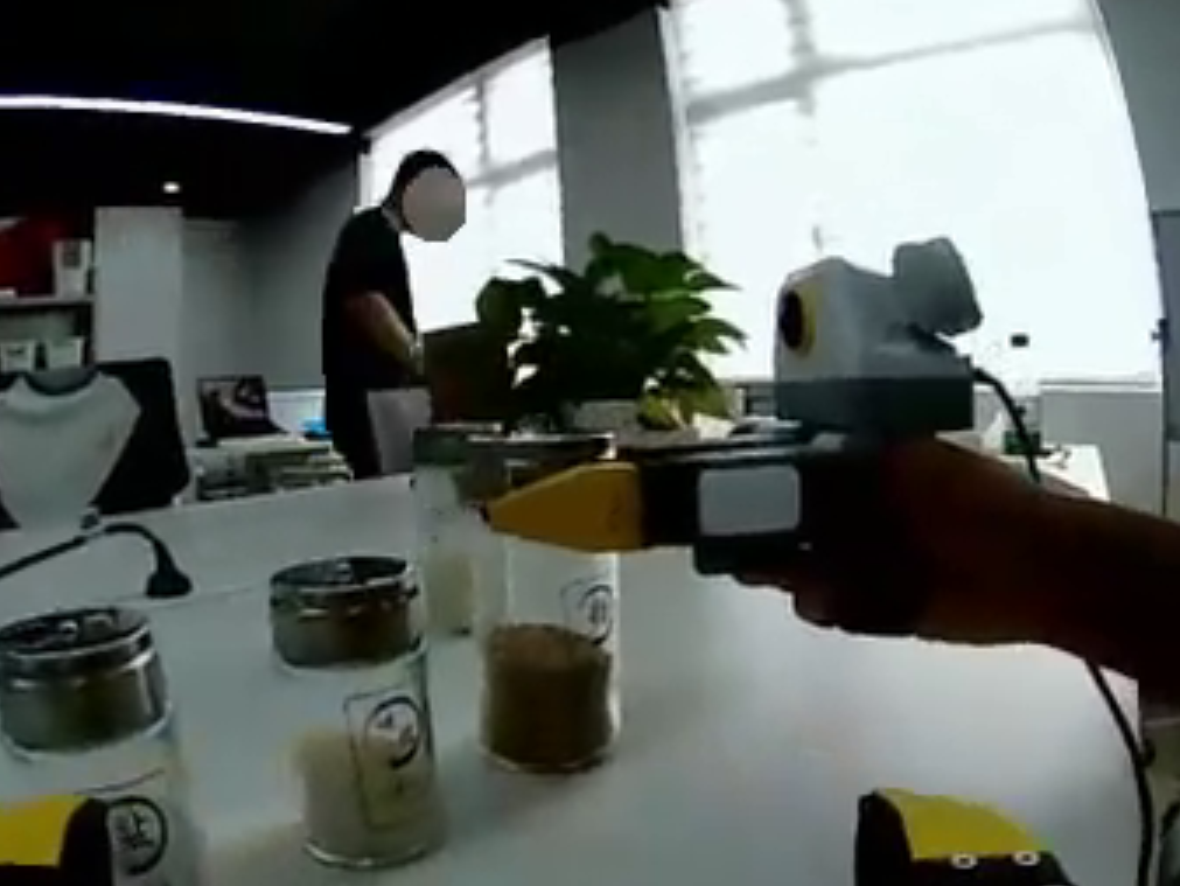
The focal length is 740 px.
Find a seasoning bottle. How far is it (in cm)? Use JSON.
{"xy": [344, 611], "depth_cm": 19.2}
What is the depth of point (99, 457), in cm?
108.8
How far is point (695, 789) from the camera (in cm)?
23.3
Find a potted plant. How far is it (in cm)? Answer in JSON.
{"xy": [618, 330], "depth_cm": 94.4}
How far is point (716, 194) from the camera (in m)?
2.55
